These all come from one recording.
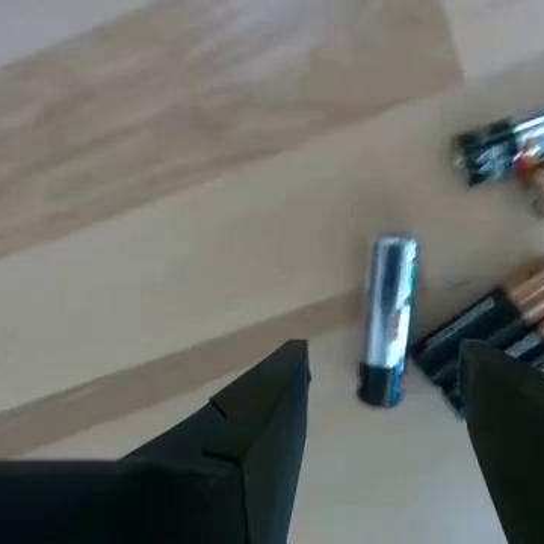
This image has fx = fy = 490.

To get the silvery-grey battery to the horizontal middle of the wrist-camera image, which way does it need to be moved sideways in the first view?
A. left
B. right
A
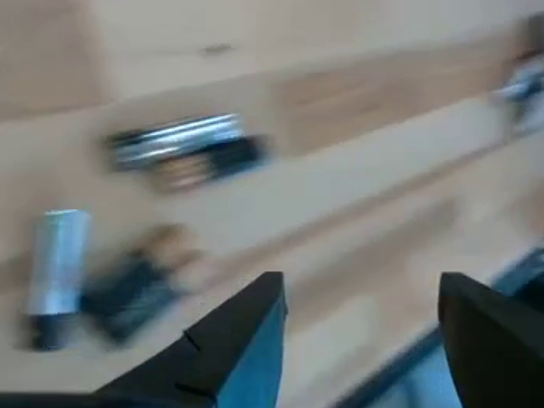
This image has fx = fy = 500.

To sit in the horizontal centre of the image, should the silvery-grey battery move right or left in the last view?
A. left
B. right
B
